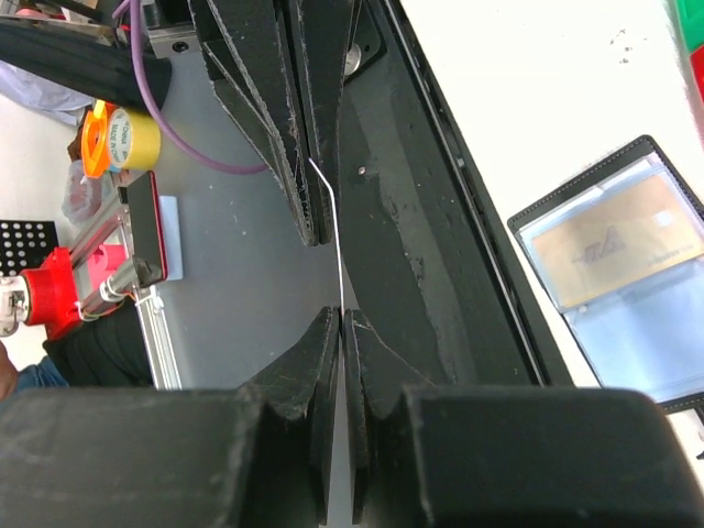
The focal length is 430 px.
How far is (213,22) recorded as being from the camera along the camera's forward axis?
0.145 m

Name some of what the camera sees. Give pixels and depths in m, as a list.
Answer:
- black-bordered card [617,275]: 0.276 m

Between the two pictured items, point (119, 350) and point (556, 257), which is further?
point (119, 350)

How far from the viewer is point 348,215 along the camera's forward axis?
424 mm

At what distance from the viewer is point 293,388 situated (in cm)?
7.9

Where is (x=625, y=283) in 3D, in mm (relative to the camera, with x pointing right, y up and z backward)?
(176, -13, -273)

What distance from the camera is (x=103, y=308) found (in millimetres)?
790

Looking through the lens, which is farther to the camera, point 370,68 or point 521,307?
point 370,68

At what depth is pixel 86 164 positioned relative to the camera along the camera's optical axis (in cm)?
72.6

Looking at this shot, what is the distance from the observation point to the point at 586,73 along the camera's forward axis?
289mm

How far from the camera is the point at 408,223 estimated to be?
0.382m

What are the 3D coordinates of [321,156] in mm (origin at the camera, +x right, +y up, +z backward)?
(-9, 34, -141)

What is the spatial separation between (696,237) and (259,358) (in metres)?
0.435

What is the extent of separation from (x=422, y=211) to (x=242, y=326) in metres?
0.287

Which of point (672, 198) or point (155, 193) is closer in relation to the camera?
point (672, 198)

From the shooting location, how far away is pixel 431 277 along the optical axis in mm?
371

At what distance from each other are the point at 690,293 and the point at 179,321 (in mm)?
599

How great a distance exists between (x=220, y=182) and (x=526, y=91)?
1.256 ft
